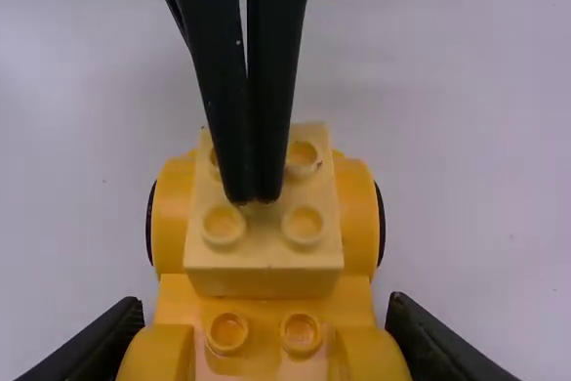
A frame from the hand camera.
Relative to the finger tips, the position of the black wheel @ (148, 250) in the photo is higher.
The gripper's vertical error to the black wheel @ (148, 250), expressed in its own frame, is 1.3 cm up.
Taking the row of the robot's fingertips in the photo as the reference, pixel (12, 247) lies above it.
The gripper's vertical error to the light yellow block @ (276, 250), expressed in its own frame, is 2.7 cm up.
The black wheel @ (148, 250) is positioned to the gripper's left.
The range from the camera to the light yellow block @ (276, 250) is 7.6 cm.
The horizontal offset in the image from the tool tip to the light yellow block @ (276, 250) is 0.3 cm to the right.
